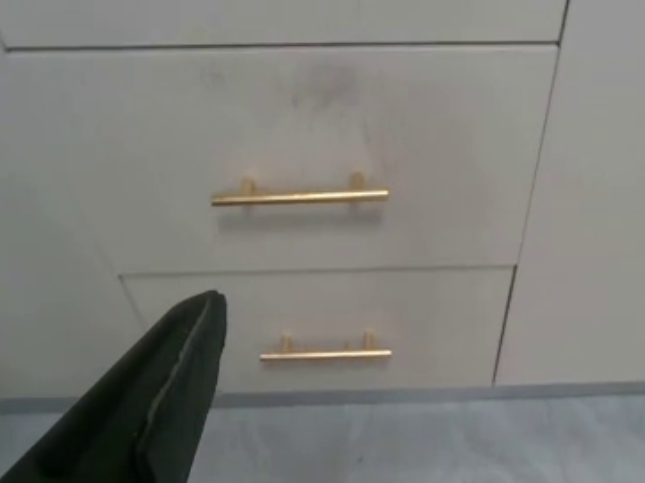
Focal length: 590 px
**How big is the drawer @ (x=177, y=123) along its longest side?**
Around 15.7 in, longest side.

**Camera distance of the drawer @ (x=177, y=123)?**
The camera is 17.6 in from the drawer @ (x=177, y=123).

